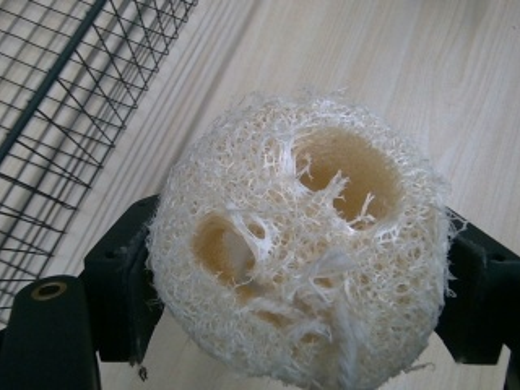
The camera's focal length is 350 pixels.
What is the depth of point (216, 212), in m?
0.07
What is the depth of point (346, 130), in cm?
7.4
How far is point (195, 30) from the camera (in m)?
0.22
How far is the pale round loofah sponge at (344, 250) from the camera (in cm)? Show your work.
Real size ≈ 5.7 cm
Edges: (161, 201), (445, 277)
Size in the image = √((445 - 161)² + (277 - 201)²) = 294 px
Depth = focal length × real size / size in the image = 350 × 5.7 / 294 = 6.8 cm
